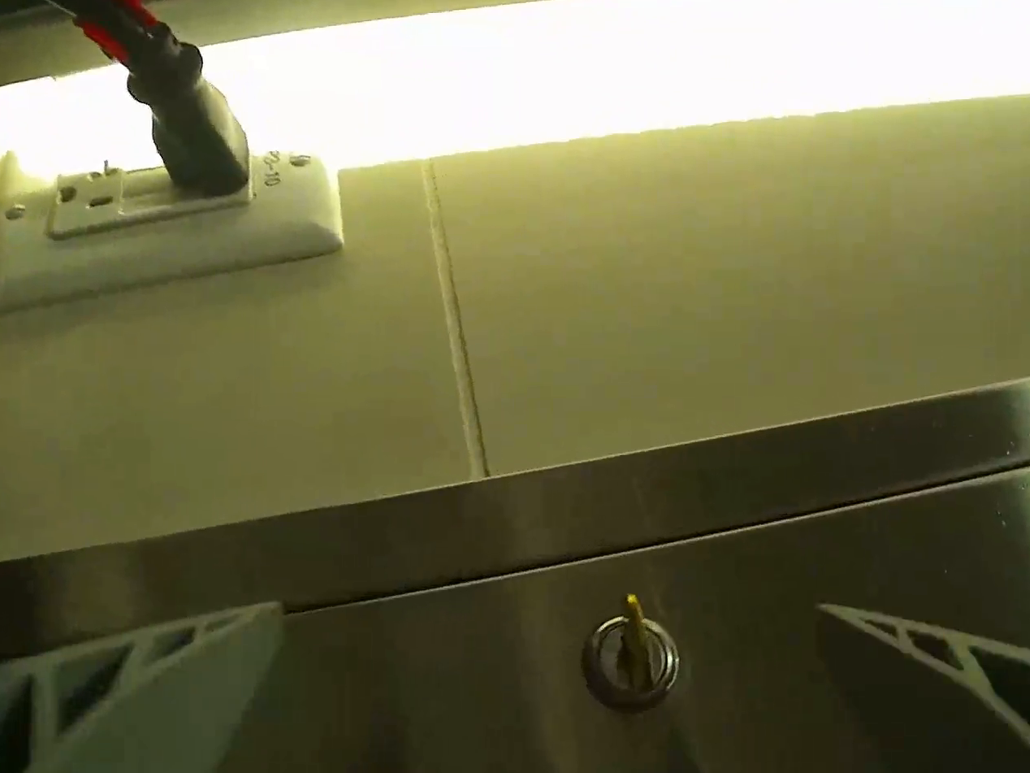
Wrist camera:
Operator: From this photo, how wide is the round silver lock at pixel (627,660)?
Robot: 2.3 cm
